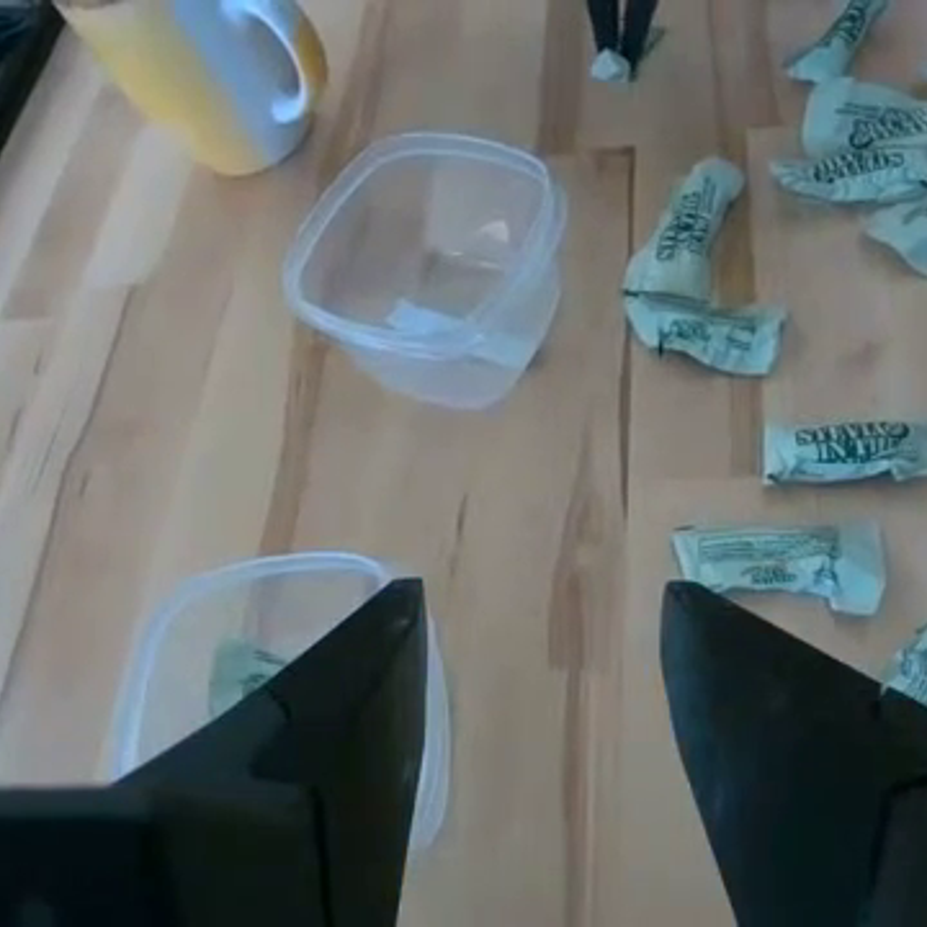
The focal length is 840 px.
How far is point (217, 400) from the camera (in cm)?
34.0
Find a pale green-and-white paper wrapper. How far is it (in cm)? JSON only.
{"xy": [917, 230], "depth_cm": 27.9}
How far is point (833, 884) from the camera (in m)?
0.066
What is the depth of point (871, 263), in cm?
28.7
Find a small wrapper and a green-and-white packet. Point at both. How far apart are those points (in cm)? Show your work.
Small wrapper: at (843, 451), depth ~ 24.8 cm
Green-and-white packet: at (820, 562), depth ~ 23.8 cm
Offset in the image plane ~ 3.4 cm
Depth offset = 24.8 - 23.8 = 1.0 cm
Total distance = sqrt(offset in the image plane**2 + depth offset**2) = sqrt(3.4**2 + 1.0**2) = 3.5 cm
